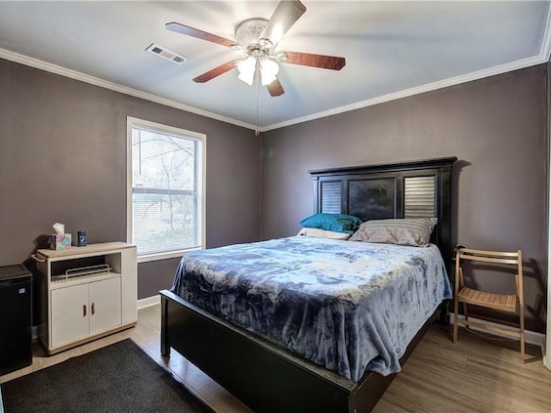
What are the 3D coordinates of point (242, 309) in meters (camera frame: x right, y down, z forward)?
(-0.20, 0.63, 1.70)

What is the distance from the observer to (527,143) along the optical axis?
262 cm

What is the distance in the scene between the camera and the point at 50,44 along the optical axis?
2290mm

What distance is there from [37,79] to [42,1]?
1056 millimetres

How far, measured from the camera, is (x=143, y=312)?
3.24m

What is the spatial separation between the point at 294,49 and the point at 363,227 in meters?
1.97

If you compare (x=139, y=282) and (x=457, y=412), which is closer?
(x=457, y=412)

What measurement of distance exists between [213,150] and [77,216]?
76.3 inches

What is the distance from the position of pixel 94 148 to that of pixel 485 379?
4.06 meters

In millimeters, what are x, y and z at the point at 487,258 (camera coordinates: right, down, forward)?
(1967, 482, 2636)

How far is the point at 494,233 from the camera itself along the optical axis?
9.09 feet

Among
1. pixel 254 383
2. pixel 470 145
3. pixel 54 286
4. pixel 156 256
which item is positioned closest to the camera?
pixel 254 383

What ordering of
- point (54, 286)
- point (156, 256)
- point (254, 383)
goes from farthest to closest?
point (156, 256), point (54, 286), point (254, 383)

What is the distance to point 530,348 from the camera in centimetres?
252

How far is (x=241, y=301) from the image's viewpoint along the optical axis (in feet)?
5.59

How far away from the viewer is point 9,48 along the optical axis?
2342 millimetres

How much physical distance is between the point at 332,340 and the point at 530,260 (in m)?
2.45

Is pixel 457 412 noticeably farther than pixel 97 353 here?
No

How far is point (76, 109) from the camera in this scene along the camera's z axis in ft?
9.29

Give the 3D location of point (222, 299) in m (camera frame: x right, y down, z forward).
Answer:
(-0.35, 0.61, 1.83)

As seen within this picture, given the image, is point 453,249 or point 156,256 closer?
point 453,249

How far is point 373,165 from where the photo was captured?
3.39 meters

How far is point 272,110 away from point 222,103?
741 mm
